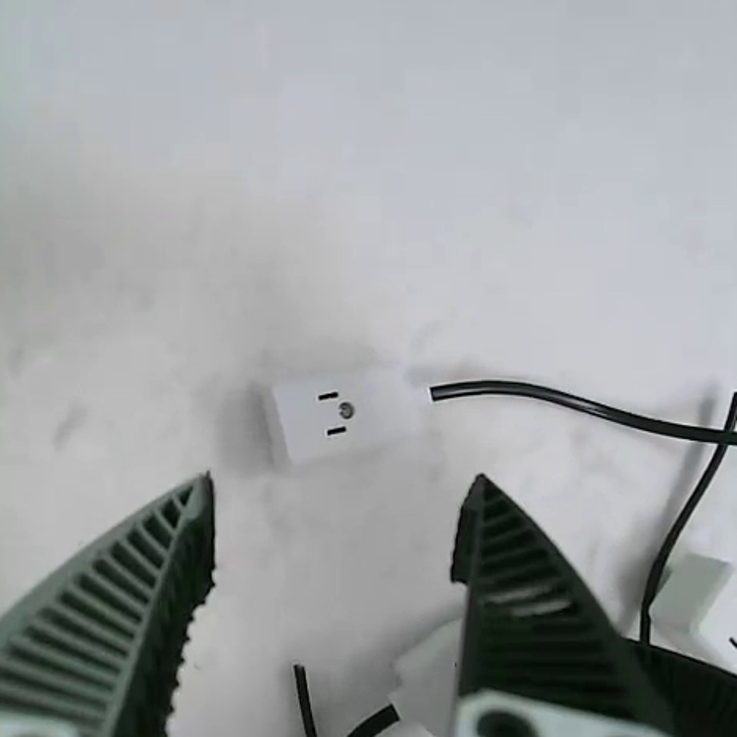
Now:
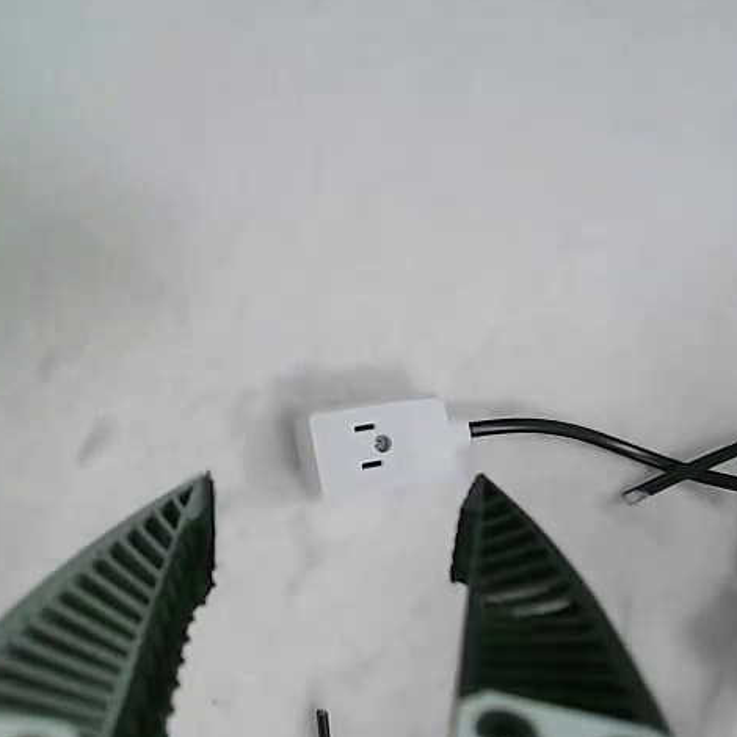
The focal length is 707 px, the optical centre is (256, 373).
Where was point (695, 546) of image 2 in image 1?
[653, 494]
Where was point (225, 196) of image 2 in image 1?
[182, 180]
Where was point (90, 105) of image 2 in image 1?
[45, 97]
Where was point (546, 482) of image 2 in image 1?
[506, 440]
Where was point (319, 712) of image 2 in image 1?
[296, 667]
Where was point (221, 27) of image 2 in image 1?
[171, 12]
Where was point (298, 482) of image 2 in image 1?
[266, 453]
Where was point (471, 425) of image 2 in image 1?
[432, 390]
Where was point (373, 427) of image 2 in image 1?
[337, 395]
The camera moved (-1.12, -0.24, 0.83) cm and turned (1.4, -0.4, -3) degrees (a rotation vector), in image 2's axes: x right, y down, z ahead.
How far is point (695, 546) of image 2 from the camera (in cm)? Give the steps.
In image 1: (653, 494)
Lens distortion: small
Without the rotation = (653, 494) rotated by (-1.4, 0.4, 3) degrees = (654, 533)
Shift in x = 654 − 695 = -41 px
Pixels from centre = 654 − 256 = 398 px
Depth = (focal length × move right − pixels from centre × move ahead) ÷ shift = (707 × (-1.12) − 398 × 0.83) ÷ (-41) = (-791.84 − 330.34) ÷ (-41) = -1122.18 ÷ (-41) = 27.4 cm
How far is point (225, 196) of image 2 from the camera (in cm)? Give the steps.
In image 1: (182, 180)
Lens distortion: small
Without the rotation = (182, 180) rotated by (-1.4, 0.4, 3) degrees = (197, 195)
Shift in x = 197 − 225 = -28 px
Pixels from centre = 197 − 256 = -59 px
Depth = (focal length × move right − pixels from centre × move ahead) ÷ shift = (707 × (-1.12) − (-59) × 0.83) ÷ (-28) = (-791.84 − (-48.97)) ÷ (-28) = -742.87 ÷ (-28) = 26.5 cm
